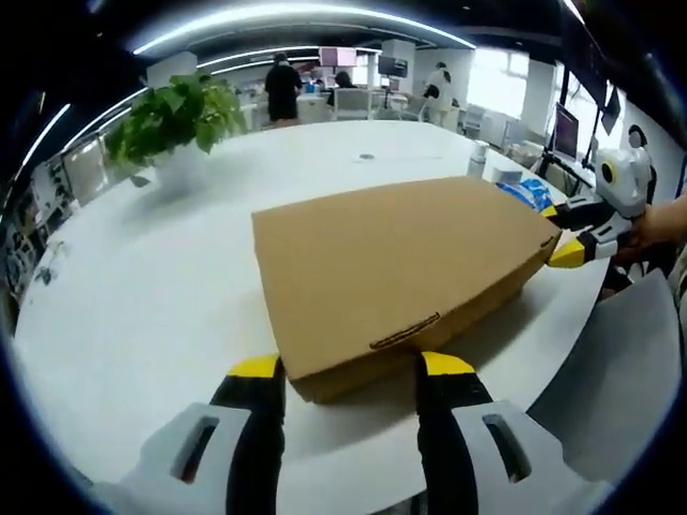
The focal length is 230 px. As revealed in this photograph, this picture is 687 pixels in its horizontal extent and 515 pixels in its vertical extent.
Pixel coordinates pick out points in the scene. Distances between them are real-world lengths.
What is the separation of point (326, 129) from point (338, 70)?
2968 mm

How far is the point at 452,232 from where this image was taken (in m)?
0.154

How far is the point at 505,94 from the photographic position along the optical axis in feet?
10.265

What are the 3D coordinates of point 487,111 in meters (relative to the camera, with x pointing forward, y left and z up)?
(3.468, -2.906, 3.096)

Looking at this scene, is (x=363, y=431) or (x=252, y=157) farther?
(x=252, y=157)

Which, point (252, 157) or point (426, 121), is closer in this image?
point (252, 157)

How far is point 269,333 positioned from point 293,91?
9.266ft

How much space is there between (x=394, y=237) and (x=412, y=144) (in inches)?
27.25

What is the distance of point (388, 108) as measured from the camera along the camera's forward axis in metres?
3.235

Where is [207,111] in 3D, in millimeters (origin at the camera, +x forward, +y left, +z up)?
(358, 328, 329)

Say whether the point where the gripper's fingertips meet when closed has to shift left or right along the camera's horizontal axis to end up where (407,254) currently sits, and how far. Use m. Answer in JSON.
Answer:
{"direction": "right", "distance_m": 0.036}

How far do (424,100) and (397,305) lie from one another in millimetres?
3677

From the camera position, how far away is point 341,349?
0.301 feet

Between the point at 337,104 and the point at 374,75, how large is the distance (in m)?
3.340

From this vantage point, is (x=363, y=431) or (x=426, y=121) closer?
(x=363, y=431)

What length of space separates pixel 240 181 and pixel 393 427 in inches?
20.77

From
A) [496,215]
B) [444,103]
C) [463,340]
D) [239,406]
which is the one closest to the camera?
[239,406]

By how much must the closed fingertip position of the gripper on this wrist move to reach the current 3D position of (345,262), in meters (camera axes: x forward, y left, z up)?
(0.007, 0.001, 0.047)

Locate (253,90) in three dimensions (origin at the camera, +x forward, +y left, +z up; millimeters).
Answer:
(3962, 2337, 3927)

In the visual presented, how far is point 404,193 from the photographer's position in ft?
0.651

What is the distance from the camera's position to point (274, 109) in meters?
2.172

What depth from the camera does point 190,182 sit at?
1.396 feet

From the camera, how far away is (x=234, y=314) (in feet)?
0.701

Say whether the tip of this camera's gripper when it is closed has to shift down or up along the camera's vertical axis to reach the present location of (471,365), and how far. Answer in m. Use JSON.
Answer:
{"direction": "down", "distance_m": 0.055}

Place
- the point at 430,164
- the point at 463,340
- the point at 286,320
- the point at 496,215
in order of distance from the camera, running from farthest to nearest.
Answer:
1. the point at 430,164
2. the point at 463,340
3. the point at 496,215
4. the point at 286,320

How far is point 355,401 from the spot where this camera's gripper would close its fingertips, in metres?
0.078

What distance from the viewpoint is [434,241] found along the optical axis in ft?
0.475
